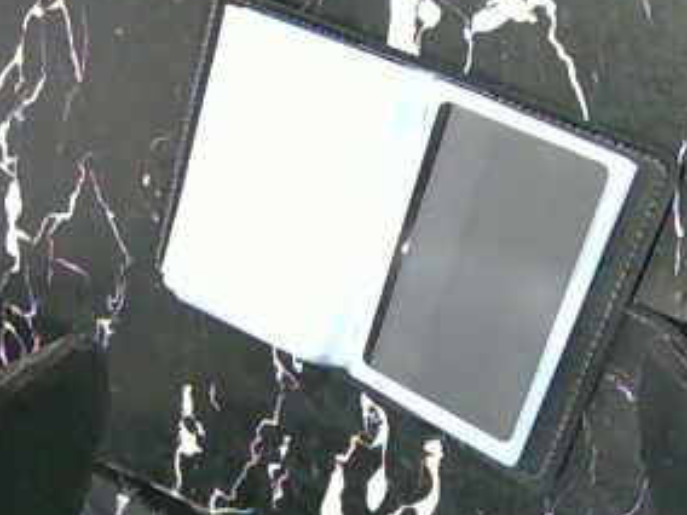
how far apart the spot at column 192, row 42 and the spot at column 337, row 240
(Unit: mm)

88 mm

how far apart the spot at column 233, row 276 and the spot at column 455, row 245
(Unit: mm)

78 mm

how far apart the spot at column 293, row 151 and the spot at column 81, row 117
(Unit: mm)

103 mm

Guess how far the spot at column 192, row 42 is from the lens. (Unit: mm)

323 mm

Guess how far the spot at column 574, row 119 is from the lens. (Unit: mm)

256 mm

